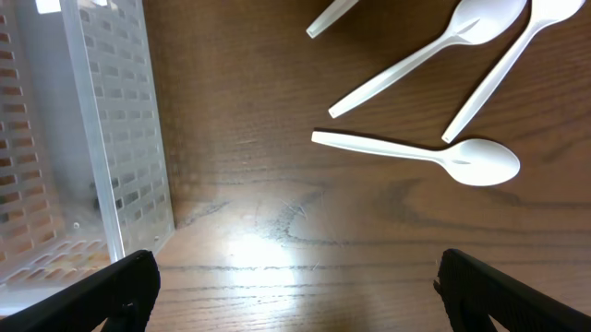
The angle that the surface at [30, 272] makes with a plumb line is 5 deg.
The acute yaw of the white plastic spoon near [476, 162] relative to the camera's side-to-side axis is 2 deg.
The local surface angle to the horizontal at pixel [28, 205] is 89 deg.
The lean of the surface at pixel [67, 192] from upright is 90 deg.
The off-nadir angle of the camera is 11 deg.
